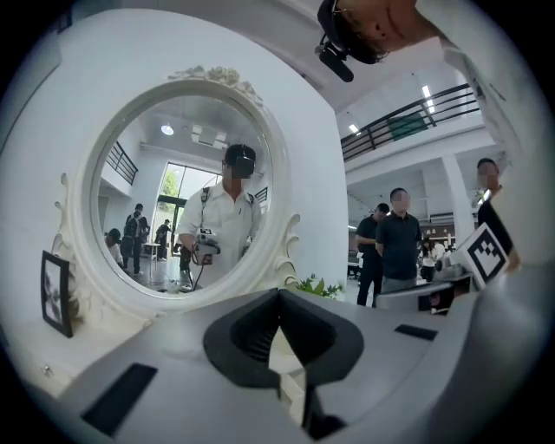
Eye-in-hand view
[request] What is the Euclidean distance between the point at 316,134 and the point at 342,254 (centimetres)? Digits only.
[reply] 58.3
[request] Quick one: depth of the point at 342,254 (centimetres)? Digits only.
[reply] 56.0
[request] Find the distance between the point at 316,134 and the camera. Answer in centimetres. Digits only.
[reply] 54.7
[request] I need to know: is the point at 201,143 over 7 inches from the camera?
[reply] yep
